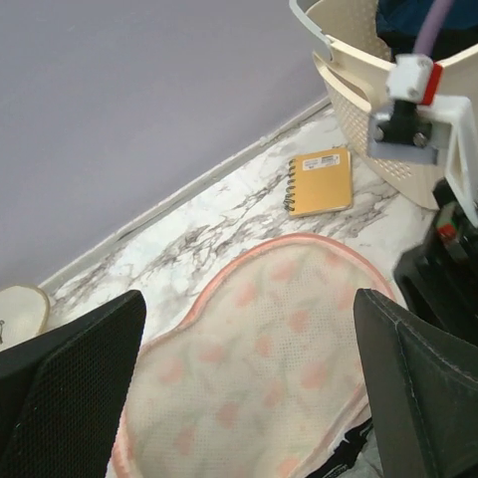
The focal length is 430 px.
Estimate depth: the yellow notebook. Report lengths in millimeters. 554mm
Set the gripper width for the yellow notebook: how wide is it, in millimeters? 83mm
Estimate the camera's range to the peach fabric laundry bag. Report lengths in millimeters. 429mm
